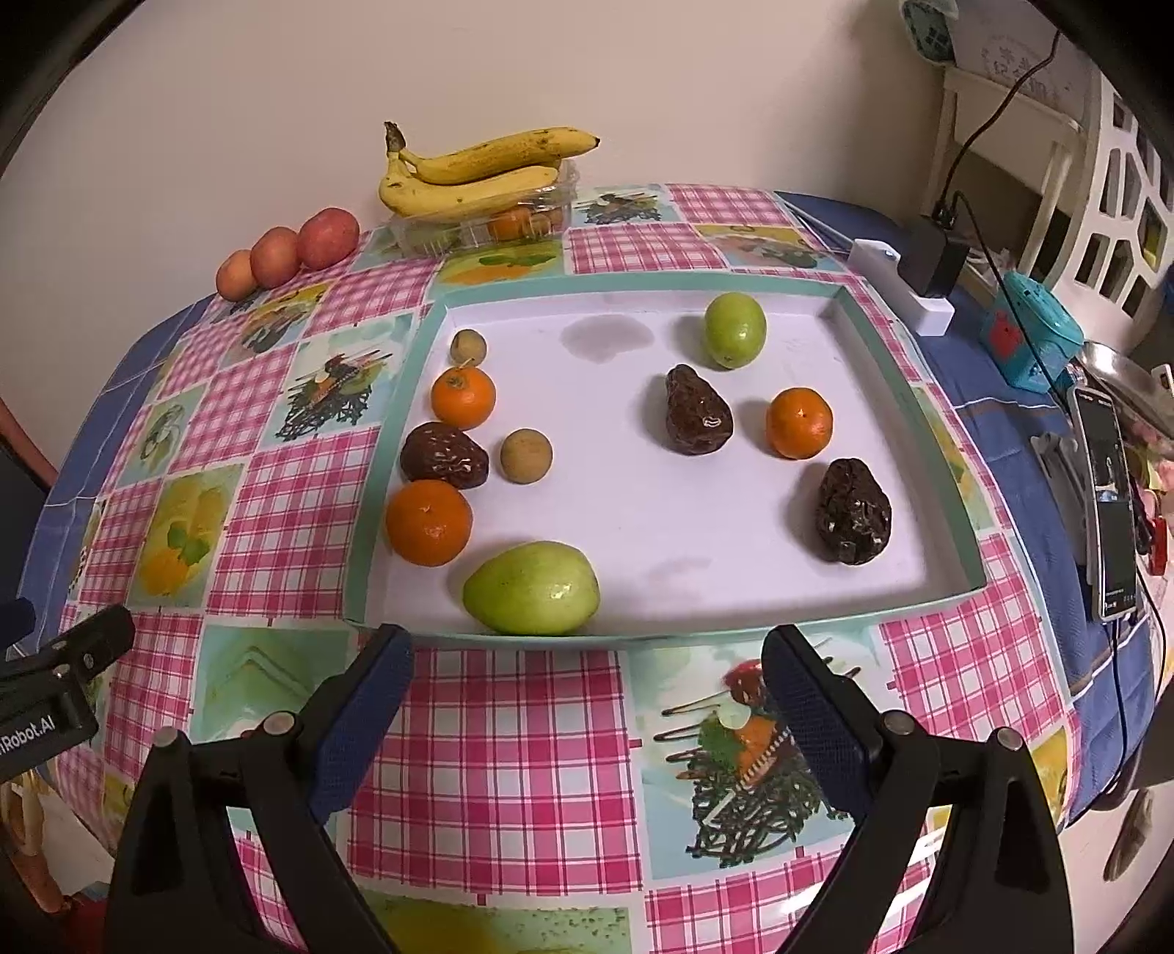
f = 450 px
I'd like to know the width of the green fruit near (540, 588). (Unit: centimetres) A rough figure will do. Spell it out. Three centimetres
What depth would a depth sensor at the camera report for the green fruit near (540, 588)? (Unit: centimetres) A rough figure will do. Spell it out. Sixteen centimetres
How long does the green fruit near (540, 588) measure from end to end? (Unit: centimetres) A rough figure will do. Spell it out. Five centimetres
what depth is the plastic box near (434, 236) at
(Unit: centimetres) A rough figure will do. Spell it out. Thirty-five centimetres
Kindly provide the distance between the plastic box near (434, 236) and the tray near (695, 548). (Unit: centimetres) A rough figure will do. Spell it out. Thirty-six centimetres
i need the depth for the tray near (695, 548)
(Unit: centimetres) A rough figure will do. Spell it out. Twenty centimetres
